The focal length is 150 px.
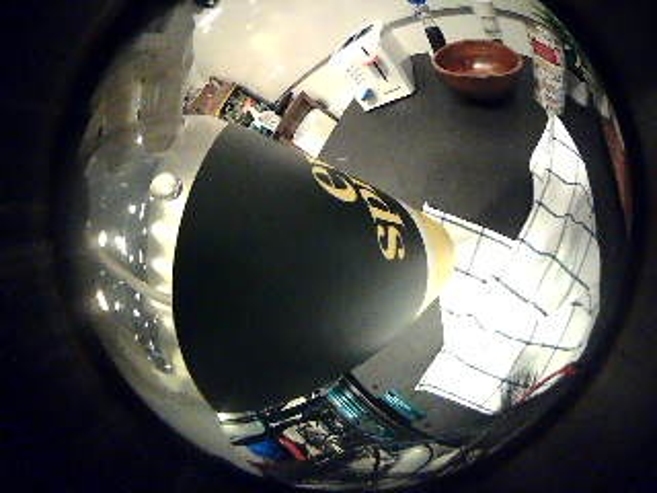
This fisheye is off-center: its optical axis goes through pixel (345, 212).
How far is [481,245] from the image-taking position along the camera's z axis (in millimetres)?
153

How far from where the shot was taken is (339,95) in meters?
0.942

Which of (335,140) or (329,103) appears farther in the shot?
(329,103)

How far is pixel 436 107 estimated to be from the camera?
0.273m

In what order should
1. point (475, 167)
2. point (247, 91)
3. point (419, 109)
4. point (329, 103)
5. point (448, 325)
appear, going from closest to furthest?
1. point (448, 325)
2. point (475, 167)
3. point (419, 109)
4. point (329, 103)
5. point (247, 91)

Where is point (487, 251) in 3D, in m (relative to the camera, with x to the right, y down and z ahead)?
(0.171, 0.055, 0.145)

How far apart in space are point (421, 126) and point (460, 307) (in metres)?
0.326

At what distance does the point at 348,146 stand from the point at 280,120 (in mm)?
829

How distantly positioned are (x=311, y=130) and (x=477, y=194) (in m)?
0.891

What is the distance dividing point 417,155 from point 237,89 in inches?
82.56

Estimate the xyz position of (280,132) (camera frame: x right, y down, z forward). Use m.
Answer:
(-0.484, -0.516, 0.947)

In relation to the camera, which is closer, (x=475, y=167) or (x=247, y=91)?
(x=475, y=167)

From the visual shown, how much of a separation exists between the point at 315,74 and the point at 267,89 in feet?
2.276

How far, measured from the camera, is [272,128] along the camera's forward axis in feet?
3.071

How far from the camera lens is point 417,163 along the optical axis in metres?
0.265

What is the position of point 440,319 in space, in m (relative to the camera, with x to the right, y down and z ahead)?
(0.122, 0.151, 0.158)

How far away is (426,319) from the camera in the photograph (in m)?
0.170

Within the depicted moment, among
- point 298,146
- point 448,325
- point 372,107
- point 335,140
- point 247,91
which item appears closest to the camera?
point 448,325

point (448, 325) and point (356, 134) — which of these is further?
point (356, 134)

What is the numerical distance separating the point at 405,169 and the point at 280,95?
155.5 centimetres

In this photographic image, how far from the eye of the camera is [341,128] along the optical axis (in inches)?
18.96

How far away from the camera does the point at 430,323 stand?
0.164 m

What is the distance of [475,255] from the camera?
155 mm
